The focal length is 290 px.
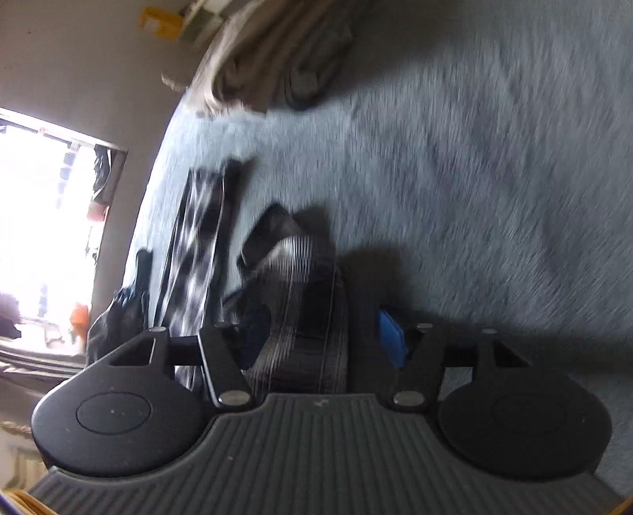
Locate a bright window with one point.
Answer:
(48, 218)

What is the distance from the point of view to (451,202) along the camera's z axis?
13.8 cm

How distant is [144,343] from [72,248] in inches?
96.60

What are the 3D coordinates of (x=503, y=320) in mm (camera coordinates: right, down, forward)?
(79, 30, 107)

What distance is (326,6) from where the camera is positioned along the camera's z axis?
189 millimetres

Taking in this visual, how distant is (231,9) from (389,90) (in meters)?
1.11

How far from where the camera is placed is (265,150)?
0.29 meters

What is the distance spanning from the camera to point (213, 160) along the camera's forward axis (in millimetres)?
390

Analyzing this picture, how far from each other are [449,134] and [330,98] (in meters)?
0.12

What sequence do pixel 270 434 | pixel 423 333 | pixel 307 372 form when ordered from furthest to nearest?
1. pixel 307 372
2. pixel 423 333
3. pixel 270 434

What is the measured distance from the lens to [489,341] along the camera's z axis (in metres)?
0.07

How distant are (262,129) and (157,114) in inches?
56.49

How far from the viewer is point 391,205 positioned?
16.5 centimetres

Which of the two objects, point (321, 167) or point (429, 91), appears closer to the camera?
point (429, 91)

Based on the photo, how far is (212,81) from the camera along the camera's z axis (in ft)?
0.67

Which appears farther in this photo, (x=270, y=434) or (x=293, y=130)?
(x=293, y=130)

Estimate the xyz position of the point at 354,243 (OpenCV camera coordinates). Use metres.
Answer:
(0.021, -0.005, 0.179)

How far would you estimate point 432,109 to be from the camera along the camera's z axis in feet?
0.51
